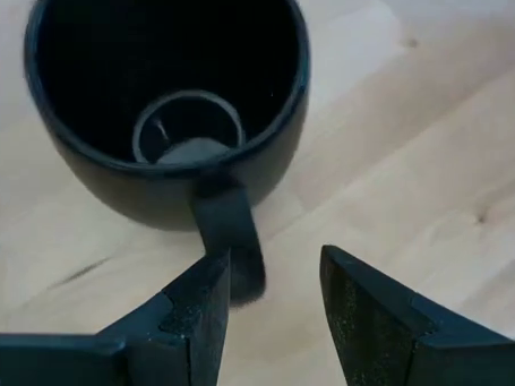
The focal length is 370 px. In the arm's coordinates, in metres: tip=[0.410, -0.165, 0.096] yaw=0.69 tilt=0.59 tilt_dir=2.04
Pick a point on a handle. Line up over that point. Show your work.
Handle: at (220, 202)
Going straight down, the gripper lands at: (232, 269)
Error right in the image ≈ -0.016 m
Error up in the image ≈ 0.017 m
Image right, in the arm's axes = (cos(yaw), sin(yaw)) = (cos(0.69), sin(0.69)) = (0.771, 0.637)
Image up, in the arm's axes = (-sin(yaw), cos(yaw)) = (-0.637, 0.771)
Move = error right * image right + error up * image up = -0.016 * (0.771, 0.637) + 0.017 * (-0.637, 0.771) = (-0.023, 0.003) m
New position = tip + move = (0.410, -0.165) + (-0.023, 0.003) = (0.387, -0.162) m
Length of the move = sqrt((-0.023)^2 + 0.003^2) = 0.023 m
Already lined up (within 0.02 m)? 0.023 >= 0.02, so no
